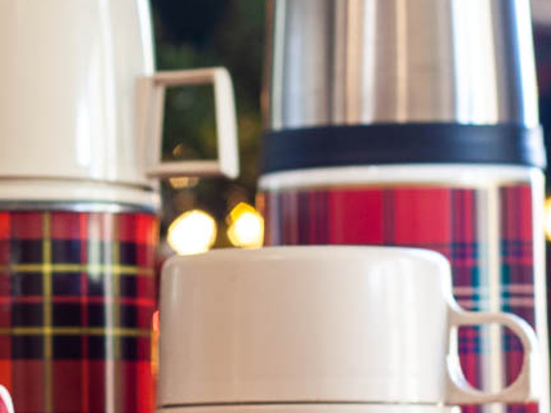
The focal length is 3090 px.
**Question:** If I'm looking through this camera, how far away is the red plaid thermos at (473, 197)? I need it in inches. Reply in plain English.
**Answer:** Along the camera's viewing axis, the red plaid thermos at (473, 197) is 37.6 inches out.

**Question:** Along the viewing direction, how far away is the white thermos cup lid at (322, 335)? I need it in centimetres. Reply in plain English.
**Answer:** From the lens, the white thermos cup lid at (322, 335) is about 85.9 centimetres away.

